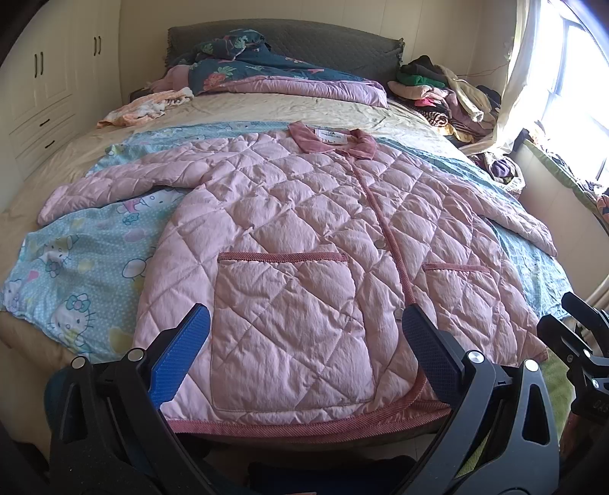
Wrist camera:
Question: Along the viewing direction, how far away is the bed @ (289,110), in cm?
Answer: 85.8 cm

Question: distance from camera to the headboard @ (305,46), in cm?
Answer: 150.2 cm

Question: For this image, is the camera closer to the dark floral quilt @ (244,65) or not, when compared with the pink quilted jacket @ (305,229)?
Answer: no

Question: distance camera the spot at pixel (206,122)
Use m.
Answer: 0.678 m

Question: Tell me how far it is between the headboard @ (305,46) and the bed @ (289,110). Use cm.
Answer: 132.2 cm

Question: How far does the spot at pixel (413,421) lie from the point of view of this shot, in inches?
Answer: 6.7 in

